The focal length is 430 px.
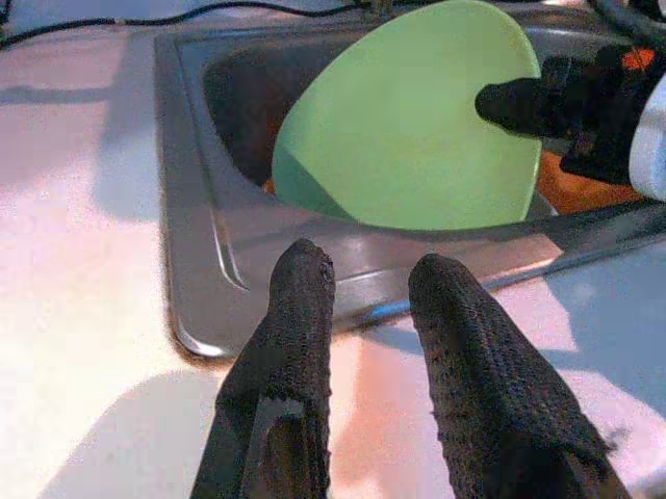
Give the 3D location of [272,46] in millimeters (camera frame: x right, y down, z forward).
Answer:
(-58, -186, 370)

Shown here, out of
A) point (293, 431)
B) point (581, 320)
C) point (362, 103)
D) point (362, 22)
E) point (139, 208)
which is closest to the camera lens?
point (293, 431)

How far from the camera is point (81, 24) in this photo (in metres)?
0.396

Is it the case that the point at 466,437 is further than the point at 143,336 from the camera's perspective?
No

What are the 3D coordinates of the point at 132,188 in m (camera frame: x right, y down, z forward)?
(-0.099, -0.033, 0.203)

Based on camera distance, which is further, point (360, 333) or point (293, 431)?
point (360, 333)

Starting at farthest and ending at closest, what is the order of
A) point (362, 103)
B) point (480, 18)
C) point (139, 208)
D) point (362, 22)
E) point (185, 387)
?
1. point (362, 22)
2. point (362, 103)
3. point (480, 18)
4. point (139, 208)
5. point (185, 387)

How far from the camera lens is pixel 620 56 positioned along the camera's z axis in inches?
6.92

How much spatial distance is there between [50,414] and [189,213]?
91mm

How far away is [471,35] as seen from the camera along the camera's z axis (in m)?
0.251

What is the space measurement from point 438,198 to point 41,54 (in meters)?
0.340

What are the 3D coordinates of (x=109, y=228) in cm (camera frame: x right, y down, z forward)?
(-9.8, -1.2, 18.2)

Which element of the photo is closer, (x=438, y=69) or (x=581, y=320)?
(x=581, y=320)

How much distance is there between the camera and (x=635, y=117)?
0.561ft

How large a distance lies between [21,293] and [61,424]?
0.206 ft

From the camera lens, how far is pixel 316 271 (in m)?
0.091

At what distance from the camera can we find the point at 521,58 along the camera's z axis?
0.228 meters

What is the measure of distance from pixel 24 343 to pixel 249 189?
0.345ft

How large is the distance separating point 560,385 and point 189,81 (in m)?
0.309

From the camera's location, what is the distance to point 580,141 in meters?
0.194

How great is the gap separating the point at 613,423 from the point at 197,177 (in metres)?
0.193

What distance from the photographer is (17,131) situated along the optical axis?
0.802 feet

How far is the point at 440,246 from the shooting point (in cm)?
17.2
